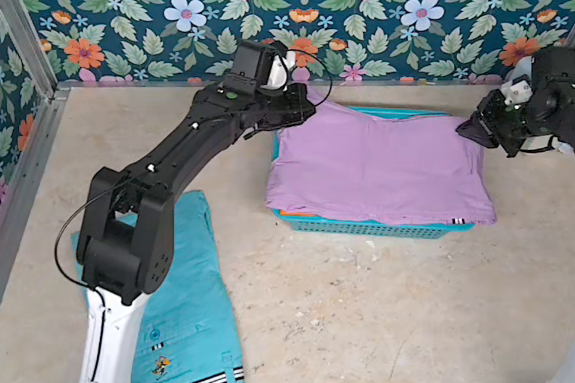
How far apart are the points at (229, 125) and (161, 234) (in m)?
0.194
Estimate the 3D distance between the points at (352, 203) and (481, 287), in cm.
28.3
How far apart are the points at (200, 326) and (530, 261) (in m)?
0.594
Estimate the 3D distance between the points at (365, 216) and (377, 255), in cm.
12.2
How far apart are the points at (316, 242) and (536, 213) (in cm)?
42.8
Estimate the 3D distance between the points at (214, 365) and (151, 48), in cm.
68.9
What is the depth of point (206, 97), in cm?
73.7
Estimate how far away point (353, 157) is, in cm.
98.1
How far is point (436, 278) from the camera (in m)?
0.933
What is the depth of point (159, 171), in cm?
60.3
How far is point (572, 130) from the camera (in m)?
0.676
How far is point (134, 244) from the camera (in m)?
0.569
